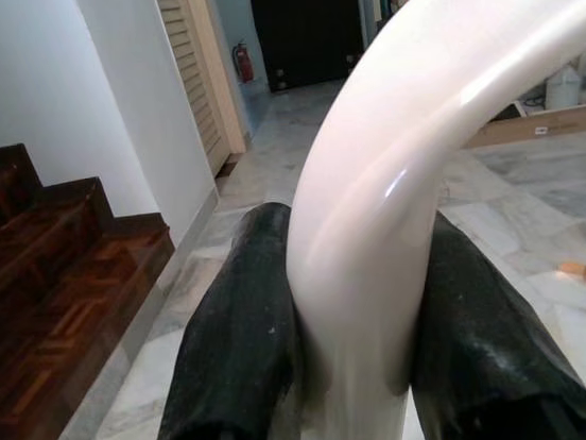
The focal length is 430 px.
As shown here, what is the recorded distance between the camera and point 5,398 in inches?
35.23

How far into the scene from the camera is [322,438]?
0.244 feet

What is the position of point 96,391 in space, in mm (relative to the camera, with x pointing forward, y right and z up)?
(1014, -471, -409)

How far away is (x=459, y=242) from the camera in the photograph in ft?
0.24

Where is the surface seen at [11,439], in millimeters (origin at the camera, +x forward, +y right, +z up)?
(810, -538, -418)

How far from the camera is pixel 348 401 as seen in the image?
0.226 ft

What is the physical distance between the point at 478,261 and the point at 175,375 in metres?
0.05

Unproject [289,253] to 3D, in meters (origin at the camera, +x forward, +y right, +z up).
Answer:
(0.063, -0.001, -0.005)

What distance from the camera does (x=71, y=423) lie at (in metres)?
0.93

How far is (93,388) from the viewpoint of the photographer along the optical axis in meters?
1.01

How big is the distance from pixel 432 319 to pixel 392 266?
13 mm

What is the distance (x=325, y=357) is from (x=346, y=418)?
0.053 ft

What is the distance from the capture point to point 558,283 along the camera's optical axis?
3.672 feet

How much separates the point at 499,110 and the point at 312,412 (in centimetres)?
5.6

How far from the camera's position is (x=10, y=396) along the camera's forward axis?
0.90 m

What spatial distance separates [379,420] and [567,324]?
1137mm

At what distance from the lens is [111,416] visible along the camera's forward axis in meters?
1.03

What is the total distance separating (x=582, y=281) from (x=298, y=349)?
1.29 metres
